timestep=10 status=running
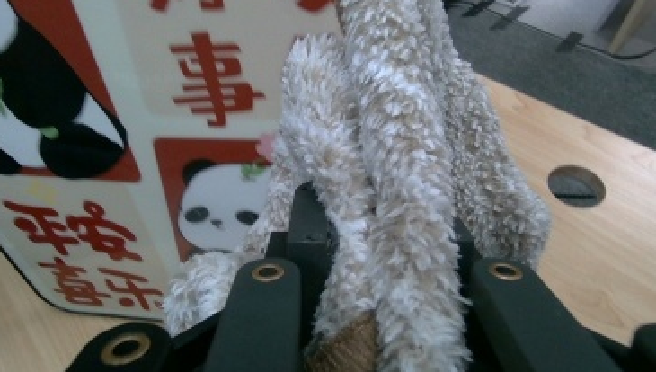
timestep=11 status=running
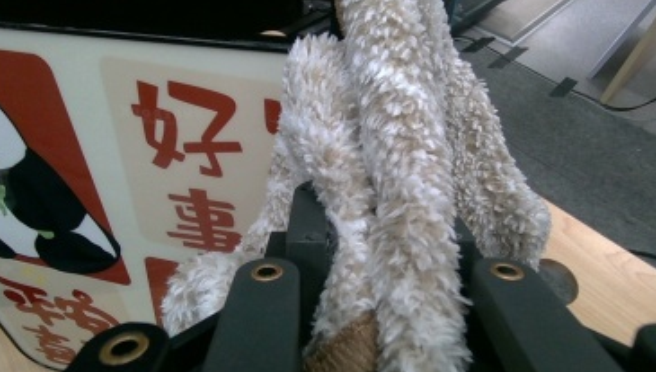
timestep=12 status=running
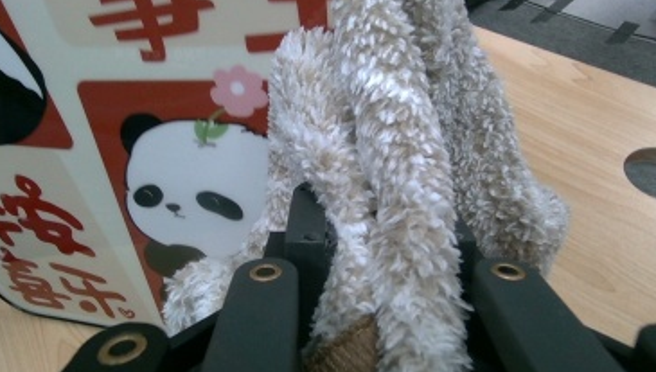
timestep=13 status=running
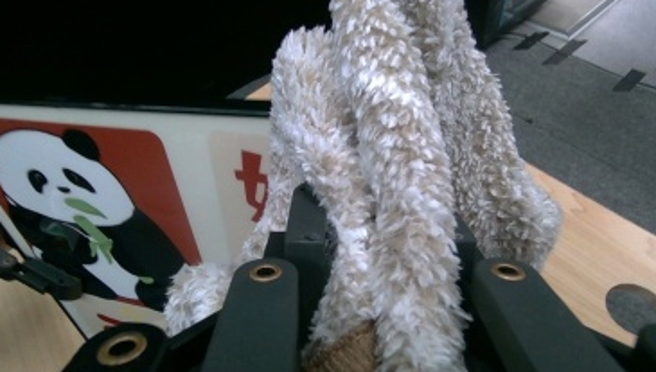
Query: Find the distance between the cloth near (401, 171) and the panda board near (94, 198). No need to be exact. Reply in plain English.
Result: About 199 mm apart.
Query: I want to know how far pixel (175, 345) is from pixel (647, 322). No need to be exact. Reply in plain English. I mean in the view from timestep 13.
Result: Roughly 431 mm.
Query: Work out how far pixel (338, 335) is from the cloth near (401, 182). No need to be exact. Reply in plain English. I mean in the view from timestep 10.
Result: Straight line: 32 mm.
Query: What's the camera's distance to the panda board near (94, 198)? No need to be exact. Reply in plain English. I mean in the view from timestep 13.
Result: Maybe 214 mm.
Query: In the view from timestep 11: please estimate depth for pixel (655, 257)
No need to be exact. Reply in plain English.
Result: The depth is 1073 mm.
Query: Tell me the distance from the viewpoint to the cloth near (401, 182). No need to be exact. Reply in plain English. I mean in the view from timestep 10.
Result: The camera is 79 mm from the cloth near (401, 182).
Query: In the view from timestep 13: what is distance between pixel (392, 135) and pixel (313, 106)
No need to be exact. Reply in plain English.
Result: Roughly 23 mm in a straight line.
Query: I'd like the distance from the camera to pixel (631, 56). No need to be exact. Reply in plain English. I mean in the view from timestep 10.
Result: Pixel (631, 56) sits about 1360 mm away.
